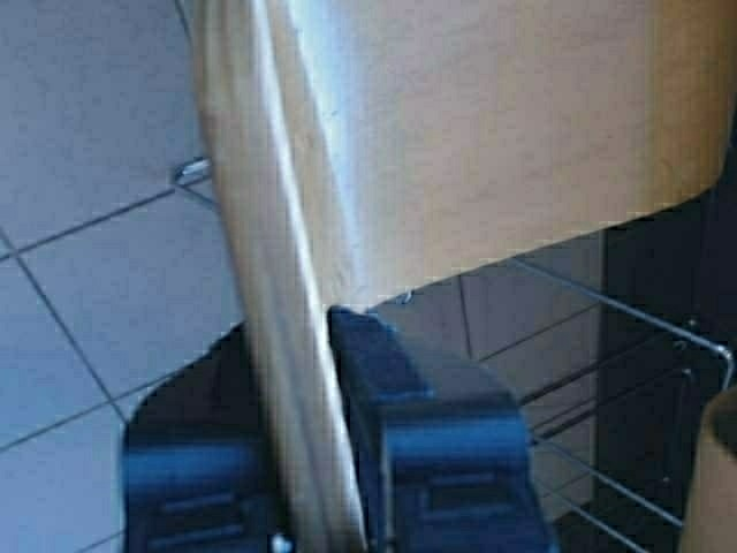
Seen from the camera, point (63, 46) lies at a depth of 26.0in.
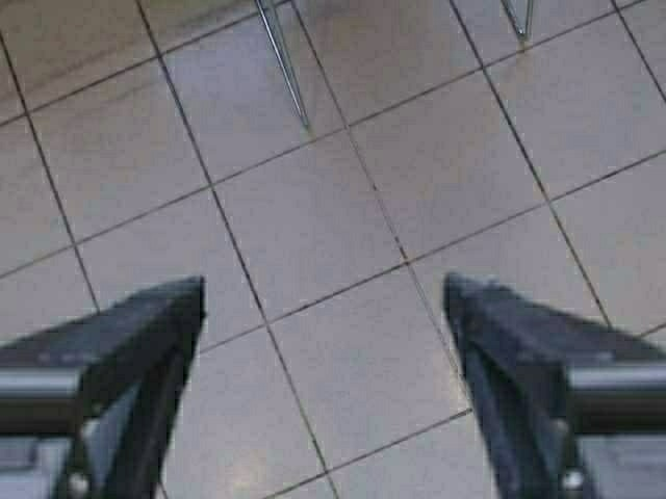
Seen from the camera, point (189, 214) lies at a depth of 50.6in.
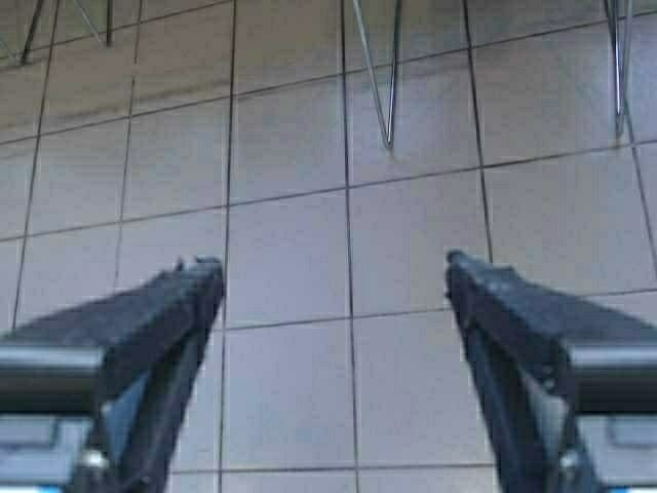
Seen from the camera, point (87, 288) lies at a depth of 58.8in.
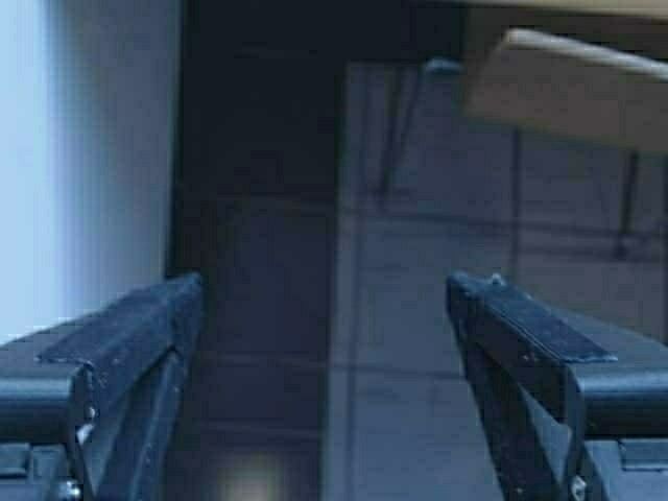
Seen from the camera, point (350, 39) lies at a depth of 48.1in.
